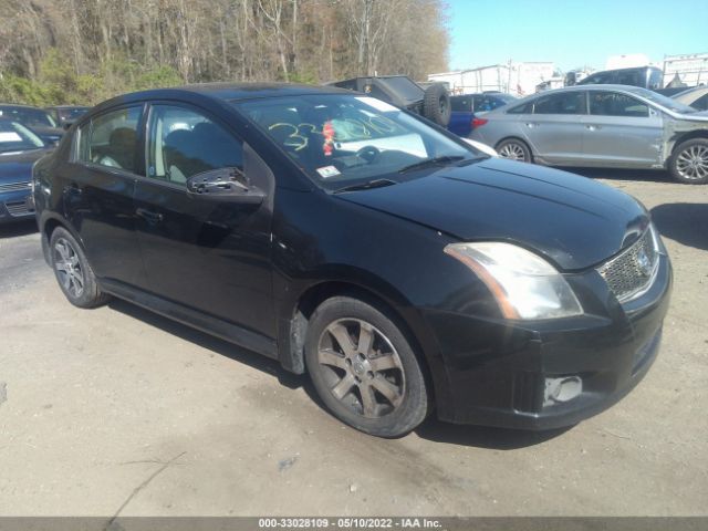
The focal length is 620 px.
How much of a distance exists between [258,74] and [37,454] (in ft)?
102

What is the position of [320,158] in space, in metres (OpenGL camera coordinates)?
(-0.18, 0.58, -3.39)

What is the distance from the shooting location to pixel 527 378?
8.43 feet

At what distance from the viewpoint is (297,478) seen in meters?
2.87

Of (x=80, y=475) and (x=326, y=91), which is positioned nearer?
(x=80, y=475)

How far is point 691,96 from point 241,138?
11.4 meters

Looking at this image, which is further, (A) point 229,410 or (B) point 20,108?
(B) point 20,108

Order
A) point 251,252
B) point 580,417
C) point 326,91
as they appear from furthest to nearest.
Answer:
point 326,91
point 251,252
point 580,417

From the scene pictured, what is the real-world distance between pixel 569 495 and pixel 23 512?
7.83 feet

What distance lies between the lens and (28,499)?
9.29 ft

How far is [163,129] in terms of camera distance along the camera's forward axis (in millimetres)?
3902

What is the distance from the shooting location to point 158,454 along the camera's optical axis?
3.12 m

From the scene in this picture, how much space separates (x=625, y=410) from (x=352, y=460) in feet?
4.82

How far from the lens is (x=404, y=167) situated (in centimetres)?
362

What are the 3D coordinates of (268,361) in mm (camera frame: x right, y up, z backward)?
(-559, -624, -4051)

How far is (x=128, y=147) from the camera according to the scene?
13.6ft

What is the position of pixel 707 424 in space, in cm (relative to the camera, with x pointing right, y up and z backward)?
(176, -79, -309)

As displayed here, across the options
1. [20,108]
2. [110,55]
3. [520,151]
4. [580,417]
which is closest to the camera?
[580,417]

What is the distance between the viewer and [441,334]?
2.64 m

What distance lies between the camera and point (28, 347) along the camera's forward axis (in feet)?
14.7

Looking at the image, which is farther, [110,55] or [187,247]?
[110,55]

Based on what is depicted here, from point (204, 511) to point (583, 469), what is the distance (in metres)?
1.70

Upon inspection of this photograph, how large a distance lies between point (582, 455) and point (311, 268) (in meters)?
1.56
